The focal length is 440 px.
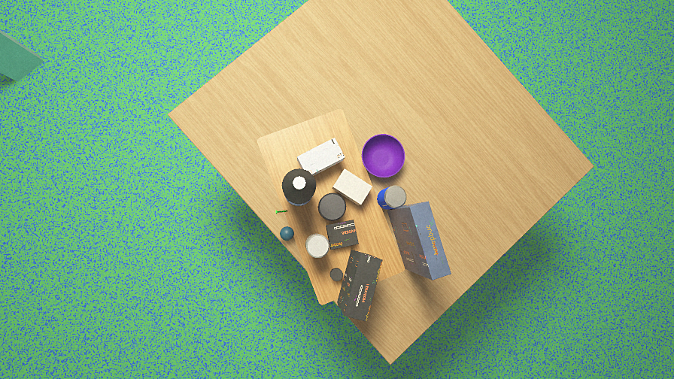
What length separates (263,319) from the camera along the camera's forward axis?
2038 mm

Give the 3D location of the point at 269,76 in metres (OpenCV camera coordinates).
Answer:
(-0.211, -0.356, 1.370)

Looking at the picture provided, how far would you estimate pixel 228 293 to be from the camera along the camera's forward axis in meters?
2.032

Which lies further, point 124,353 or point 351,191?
point 124,353

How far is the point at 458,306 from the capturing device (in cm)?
212.9

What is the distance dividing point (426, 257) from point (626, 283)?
171.5 centimetres

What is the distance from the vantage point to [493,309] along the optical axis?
2.144 meters

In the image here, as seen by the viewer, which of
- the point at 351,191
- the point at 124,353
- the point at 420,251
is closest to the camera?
the point at 420,251

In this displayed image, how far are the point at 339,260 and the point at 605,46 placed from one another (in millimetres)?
1973

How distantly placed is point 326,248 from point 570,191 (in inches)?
62.75

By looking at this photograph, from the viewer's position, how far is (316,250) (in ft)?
4.001

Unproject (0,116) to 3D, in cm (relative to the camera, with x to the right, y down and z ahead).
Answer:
(-154.3, -33.3, 199.8)

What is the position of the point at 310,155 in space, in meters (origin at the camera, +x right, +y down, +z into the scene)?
(-0.079, -0.101, 1.290)

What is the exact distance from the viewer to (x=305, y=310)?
2.059 m

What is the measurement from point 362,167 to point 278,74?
394mm

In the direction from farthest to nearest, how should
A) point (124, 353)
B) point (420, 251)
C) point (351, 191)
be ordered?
point (124, 353) → point (351, 191) → point (420, 251)

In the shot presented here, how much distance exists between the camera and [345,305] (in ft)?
3.800

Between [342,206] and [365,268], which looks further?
[342,206]

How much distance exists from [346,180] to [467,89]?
1.679 ft

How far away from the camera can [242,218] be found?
6.775 ft

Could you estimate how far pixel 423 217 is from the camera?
3.604 ft

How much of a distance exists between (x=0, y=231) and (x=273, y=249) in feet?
4.003

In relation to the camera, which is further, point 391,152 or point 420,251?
point 391,152
